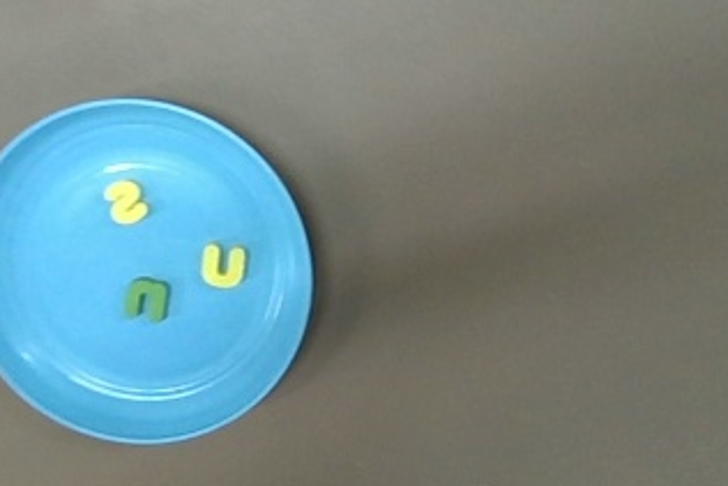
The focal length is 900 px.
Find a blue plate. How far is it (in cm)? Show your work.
Pixel: (137, 268)
Opposite edges: (11, 146), (262, 396)
Size in pixels = sqrt((262 - 11)^2 + (396 - 146)^2) = 354 px
True size ≈ 19.7 cm
Depth = focal length * true size / size in pixels = 900 * 19.7 / 354 = 50.1 cm
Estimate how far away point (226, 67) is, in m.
0.494
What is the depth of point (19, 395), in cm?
51.0
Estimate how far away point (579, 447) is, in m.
0.514
